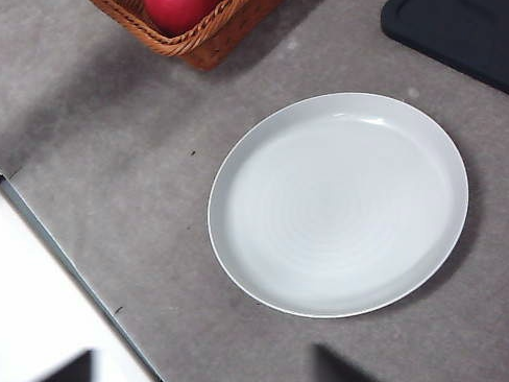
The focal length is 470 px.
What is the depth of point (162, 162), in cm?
44.6
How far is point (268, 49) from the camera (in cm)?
45.0
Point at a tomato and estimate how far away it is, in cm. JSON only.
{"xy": [174, 16], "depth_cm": 44.7}
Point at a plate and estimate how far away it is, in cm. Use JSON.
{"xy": [338, 201], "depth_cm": 36.0}
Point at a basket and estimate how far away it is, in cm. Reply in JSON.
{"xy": [209, 42], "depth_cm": 42.9}
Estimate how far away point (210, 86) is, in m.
0.461
